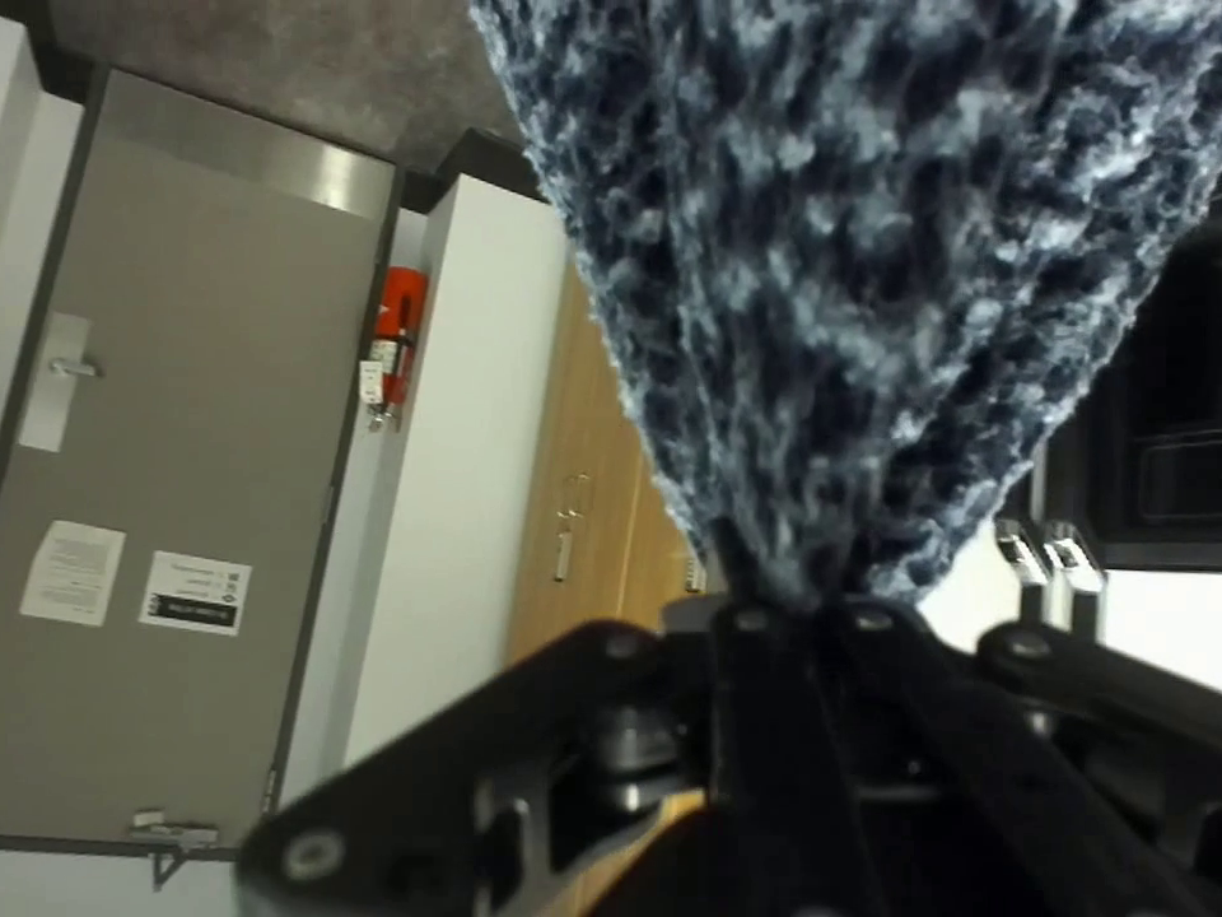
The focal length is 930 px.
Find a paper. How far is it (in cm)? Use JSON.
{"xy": [80, 552], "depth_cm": 277.9}
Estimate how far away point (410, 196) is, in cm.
325.9
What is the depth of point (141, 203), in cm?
294.1
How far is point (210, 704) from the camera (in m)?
2.86
